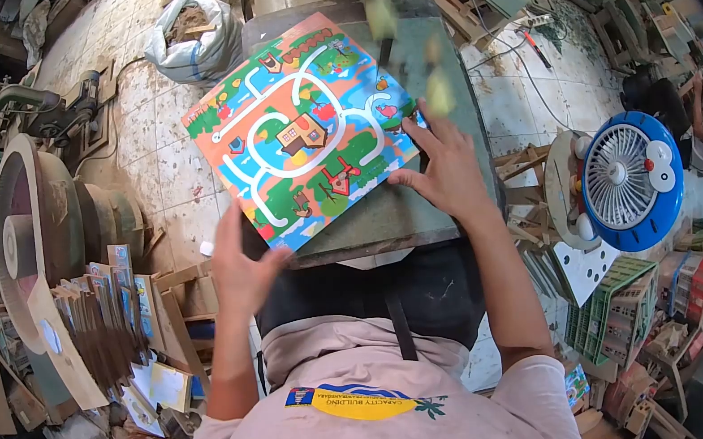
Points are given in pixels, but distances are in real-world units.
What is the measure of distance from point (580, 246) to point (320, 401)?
55.2cm

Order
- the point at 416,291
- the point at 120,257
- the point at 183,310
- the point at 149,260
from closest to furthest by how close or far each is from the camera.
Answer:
the point at 416,291, the point at 120,257, the point at 183,310, the point at 149,260

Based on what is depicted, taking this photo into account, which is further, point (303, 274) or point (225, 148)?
point (303, 274)

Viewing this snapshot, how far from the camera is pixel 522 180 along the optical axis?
3.269ft

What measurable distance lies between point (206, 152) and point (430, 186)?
33.9 cm

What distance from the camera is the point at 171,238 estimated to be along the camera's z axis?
1.078 meters

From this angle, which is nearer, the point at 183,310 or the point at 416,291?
the point at 416,291

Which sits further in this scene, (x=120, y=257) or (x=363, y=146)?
(x=120, y=257)

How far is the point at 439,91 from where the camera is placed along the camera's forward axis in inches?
9.75

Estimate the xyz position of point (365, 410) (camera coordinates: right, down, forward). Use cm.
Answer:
(1.7, 20.5, 24.7)

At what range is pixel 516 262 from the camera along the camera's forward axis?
316 millimetres

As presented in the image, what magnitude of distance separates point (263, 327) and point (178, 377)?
0.346 m

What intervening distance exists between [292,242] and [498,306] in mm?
303

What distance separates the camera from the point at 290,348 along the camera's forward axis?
1.428 feet

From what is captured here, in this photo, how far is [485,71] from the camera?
3.434 ft

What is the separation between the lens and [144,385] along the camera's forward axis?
0.565 m

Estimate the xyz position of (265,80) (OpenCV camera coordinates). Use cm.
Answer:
(-13.2, -22.0, 38.0)

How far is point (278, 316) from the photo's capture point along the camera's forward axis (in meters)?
0.480

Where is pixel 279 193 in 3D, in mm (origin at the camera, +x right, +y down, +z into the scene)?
(-102, -37, 384)

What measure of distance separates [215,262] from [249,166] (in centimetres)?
14.8

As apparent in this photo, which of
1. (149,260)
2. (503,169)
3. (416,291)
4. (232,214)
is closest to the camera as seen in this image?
(232,214)

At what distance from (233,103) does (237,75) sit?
51mm

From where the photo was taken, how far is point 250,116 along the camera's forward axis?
0.381 m
